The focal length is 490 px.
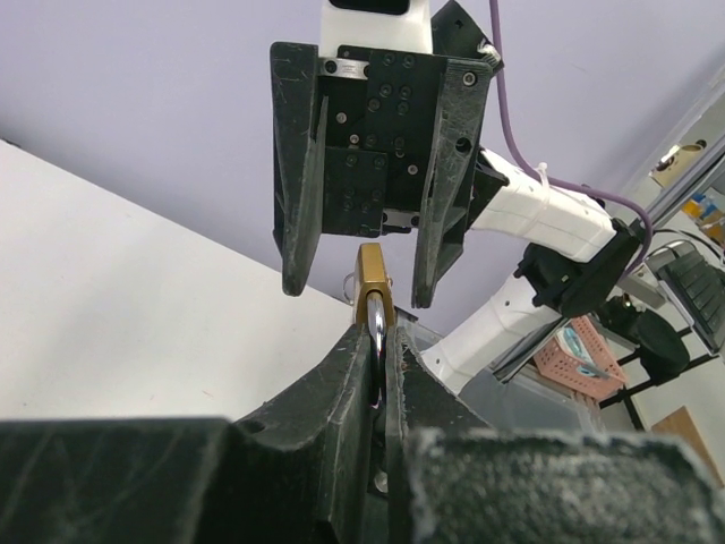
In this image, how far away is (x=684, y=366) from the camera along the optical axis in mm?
1680

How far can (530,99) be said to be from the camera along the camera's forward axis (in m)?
0.77

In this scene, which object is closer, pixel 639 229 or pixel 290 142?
pixel 290 142

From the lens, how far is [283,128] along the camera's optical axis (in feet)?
0.77

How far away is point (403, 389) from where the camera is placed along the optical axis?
92 mm

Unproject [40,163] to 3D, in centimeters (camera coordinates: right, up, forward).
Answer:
(-51.7, 17.4, 82.6)

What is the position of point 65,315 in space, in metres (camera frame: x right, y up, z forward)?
(-0.378, -0.056, 0.650)

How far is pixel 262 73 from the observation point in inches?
29.73

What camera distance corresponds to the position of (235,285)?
832 millimetres

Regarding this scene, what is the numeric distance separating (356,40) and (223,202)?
679 mm

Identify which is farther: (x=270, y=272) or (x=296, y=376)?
(x=270, y=272)

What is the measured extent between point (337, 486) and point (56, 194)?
87.9 cm

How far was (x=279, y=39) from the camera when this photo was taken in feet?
2.38

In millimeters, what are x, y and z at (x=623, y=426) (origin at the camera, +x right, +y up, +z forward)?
(1514, -896, 2718)

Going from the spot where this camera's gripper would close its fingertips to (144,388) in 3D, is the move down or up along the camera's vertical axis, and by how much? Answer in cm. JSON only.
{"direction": "down", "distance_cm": 12.6}

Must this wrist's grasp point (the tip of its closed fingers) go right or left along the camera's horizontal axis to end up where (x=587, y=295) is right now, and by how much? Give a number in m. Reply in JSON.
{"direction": "right", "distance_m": 0.239}

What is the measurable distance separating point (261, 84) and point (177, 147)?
0.613 ft

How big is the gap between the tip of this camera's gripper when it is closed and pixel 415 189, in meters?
0.14

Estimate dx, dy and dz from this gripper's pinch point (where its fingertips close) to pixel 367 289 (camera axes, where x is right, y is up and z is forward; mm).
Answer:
(-5, 13, 4)

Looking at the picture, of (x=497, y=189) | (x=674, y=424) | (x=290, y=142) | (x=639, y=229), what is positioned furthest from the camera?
(x=674, y=424)

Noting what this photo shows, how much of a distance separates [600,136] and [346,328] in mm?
545

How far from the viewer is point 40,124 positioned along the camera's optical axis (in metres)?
0.84

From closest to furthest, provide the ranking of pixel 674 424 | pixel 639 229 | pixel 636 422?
1. pixel 639 229
2. pixel 674 424
3. pixel 636 422

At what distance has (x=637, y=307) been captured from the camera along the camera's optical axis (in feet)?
4.99

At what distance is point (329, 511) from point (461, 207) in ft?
0.67

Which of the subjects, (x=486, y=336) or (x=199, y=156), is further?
(x=199, y=156)

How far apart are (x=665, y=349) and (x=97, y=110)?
1.82 metres
